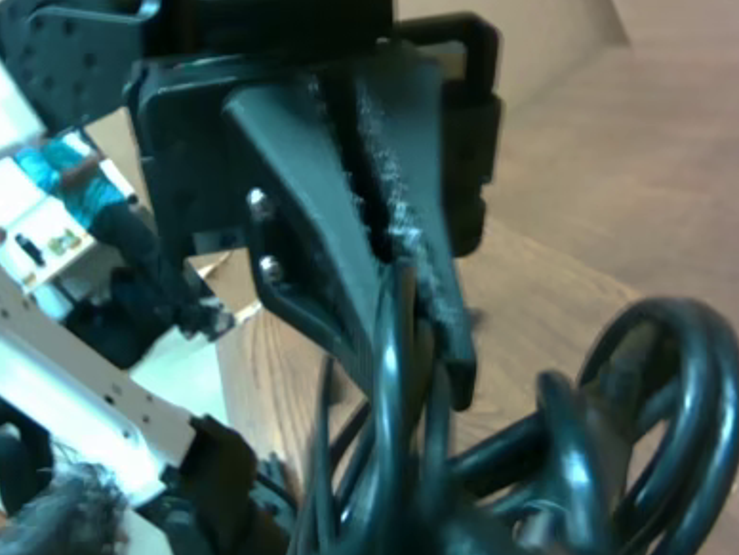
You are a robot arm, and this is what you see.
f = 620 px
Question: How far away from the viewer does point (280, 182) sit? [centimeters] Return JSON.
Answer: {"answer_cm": 13.0}

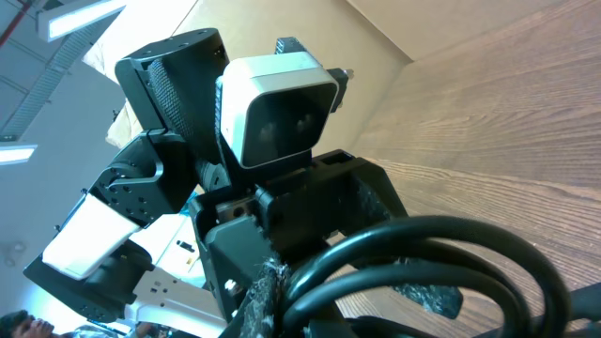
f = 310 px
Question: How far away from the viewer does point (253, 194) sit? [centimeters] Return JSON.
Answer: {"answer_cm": 16.0}

